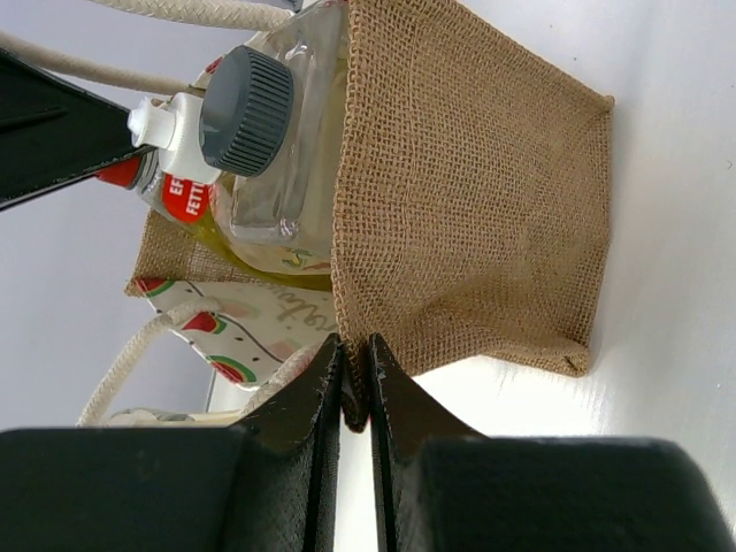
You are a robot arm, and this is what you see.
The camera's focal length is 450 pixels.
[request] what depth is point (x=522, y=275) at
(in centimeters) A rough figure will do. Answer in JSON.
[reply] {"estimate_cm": 19}
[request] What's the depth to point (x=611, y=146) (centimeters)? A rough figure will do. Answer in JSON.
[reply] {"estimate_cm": 22}
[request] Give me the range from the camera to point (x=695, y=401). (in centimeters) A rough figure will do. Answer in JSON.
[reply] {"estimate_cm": 18}
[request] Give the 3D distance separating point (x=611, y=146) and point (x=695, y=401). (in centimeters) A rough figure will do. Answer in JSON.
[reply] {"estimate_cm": 12}
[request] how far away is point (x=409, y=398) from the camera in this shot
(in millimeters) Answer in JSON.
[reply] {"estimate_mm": 91}
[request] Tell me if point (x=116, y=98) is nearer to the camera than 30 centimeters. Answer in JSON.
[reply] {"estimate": false}
